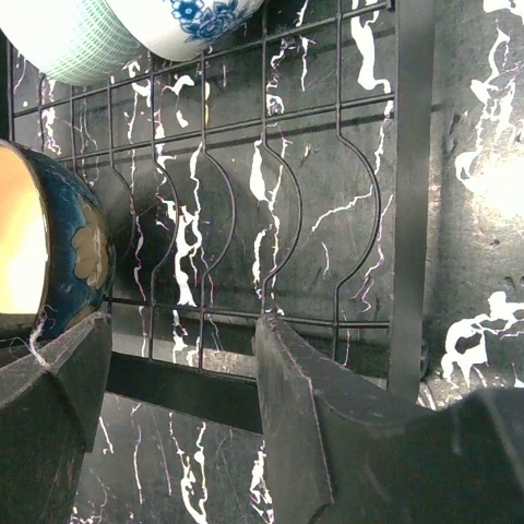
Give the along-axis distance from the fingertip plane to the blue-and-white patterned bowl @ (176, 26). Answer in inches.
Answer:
4.0
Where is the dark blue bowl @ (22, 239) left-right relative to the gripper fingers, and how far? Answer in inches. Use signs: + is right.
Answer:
-4.0
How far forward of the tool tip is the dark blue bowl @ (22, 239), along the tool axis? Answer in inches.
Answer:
4.6
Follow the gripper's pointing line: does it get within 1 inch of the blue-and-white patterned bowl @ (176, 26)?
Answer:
No.
